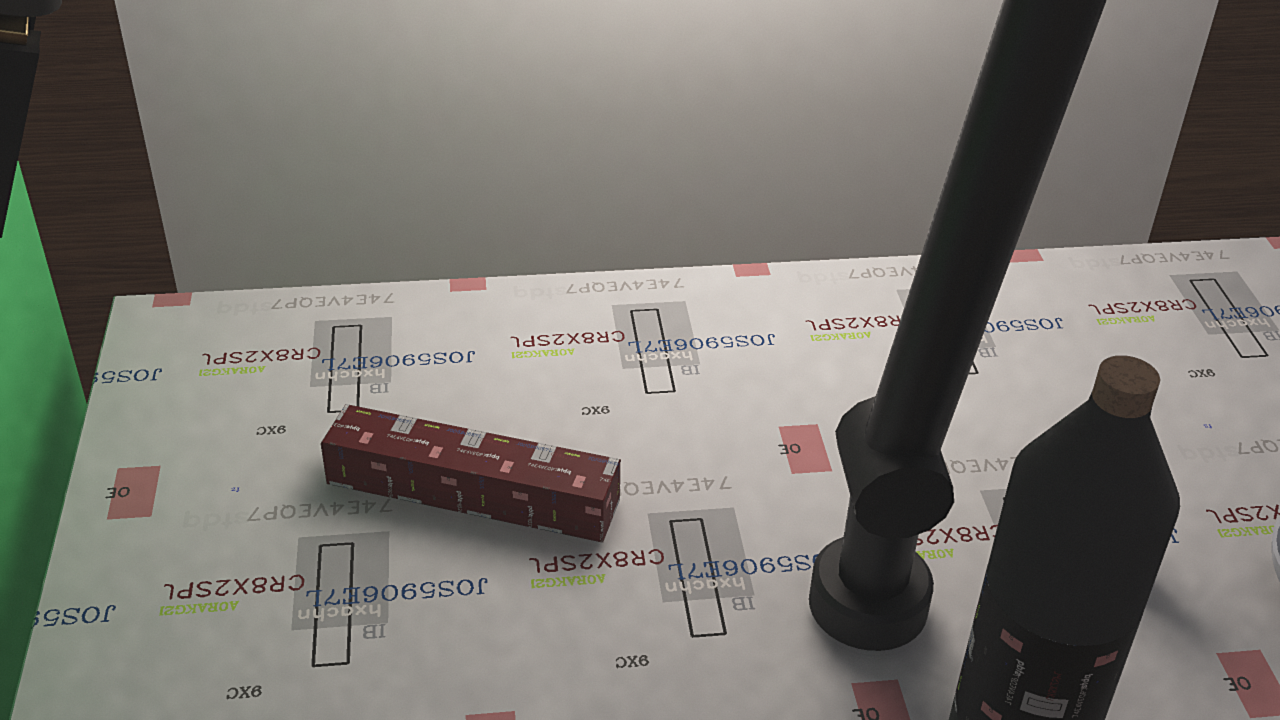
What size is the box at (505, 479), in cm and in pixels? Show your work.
Actual size ≈ 22.0 cm
Edges: (321, 442), (618, 502)
Size in the image = √((618 - 321)² + (502 - 442)²) = 303 px
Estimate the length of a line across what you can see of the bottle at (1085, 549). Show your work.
Actual size ≈ 8.5 cm
Edges: (997, 526), (1158, 568)
Size in the image = √((1158 - 997)² + (568 - 526)²) = 166 px
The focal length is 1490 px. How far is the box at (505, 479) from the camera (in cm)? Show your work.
Distance from the camera = focal length · actual size / size in the image = 1490 · 22.0 / 303 = 108.2 cm
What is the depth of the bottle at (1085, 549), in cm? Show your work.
Distance from the camera = focal length · actual size / size in the image = 1490 · 8.5 / 166 = 76.3 cm
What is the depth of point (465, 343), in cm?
124.6
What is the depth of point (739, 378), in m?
1.219
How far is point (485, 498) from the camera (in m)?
1.077
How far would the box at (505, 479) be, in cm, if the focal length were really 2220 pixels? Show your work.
Distance from the camera = focal length · actual size / size in the image = 2220 · 22.0 / 303 = 161.2 cm
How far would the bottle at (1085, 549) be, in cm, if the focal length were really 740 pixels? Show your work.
Distance from the camera = focal length · actual size / size in the image = 740 · 8.5 / 166 = 37.9 cm
